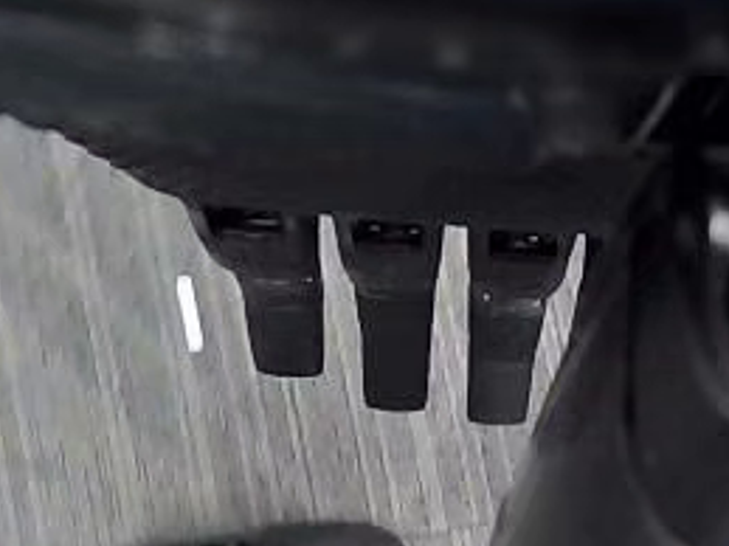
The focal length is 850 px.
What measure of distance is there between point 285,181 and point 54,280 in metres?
0.62

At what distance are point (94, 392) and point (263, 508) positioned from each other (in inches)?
5.67

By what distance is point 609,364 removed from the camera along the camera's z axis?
55mm

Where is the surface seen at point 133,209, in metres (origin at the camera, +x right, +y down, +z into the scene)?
(-0.162, -0.041, 0.681)

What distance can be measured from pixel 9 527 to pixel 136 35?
646mm

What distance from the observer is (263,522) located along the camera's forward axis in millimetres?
623

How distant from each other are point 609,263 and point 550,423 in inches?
0.53

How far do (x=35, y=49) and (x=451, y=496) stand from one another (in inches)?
23.80

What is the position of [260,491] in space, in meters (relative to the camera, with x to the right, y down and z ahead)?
(-0.076, 0.158, 0.628)

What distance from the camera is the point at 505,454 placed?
0.64 m

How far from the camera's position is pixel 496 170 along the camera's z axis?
70mm

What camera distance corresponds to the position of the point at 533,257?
0.367 feet

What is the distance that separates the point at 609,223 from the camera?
0.08 metres

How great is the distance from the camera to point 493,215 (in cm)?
8.4

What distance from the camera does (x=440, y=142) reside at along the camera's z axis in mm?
64

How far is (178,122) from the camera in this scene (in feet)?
0.22

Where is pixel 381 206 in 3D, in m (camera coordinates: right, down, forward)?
(0.002, -0.006, 0.088)
